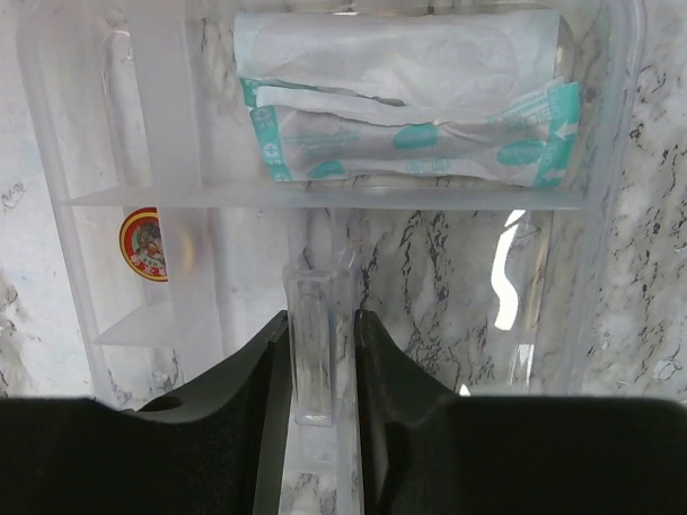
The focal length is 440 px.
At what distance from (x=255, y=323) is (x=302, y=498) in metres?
0.083

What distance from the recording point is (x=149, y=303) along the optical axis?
0.555 feet

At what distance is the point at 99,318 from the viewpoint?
0.574 ft

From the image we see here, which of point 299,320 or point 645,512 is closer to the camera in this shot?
point 645,512

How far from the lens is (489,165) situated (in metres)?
0.127

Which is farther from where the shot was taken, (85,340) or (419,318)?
(85,340)

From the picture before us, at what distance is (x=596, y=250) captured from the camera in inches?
5.38

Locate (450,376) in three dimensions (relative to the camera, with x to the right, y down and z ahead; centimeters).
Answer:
(3.9, 4.3, 15.8)

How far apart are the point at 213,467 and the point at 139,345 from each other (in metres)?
0.130

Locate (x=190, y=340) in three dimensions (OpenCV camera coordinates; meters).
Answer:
(-0.058, 0.032, 0.167)

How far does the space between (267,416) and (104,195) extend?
10.7 centimetres

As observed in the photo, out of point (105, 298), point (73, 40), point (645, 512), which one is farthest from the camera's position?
point (105, 298)

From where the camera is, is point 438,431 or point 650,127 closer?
point 438,431

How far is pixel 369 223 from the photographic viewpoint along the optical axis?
14.6cm

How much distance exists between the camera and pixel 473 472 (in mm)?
30

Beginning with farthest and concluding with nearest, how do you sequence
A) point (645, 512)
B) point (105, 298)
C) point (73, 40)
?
point (105, 298) > point (73, 40) > point (645, 512)

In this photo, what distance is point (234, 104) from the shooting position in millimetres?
141

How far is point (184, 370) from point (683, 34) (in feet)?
0.629

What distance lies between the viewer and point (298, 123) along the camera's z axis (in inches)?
4.87

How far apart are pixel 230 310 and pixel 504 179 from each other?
0.344 ft

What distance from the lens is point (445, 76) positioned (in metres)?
0.121

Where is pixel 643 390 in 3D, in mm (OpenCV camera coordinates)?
(102, 45, 148)

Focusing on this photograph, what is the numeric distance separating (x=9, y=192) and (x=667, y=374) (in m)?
0.242
